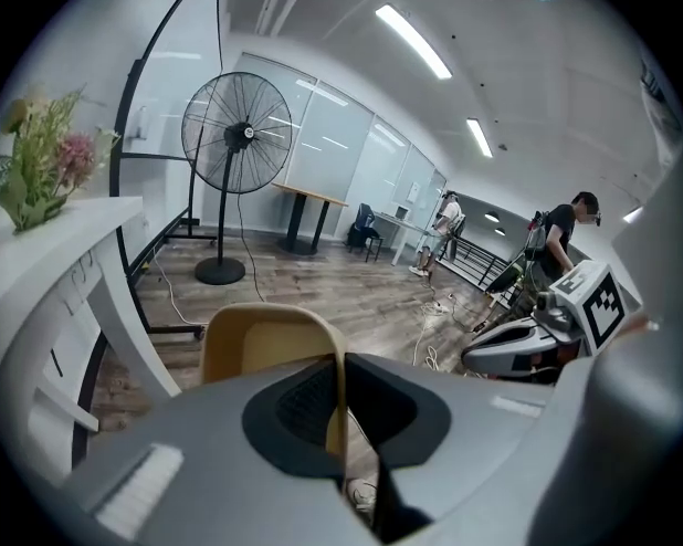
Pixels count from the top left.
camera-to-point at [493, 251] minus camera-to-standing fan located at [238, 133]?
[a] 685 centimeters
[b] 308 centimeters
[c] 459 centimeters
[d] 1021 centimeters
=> b
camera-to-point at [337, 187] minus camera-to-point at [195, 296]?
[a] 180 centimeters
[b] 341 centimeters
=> a
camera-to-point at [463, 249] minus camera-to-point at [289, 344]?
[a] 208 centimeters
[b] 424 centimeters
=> b
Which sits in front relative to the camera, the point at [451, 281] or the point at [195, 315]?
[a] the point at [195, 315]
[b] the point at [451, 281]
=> a
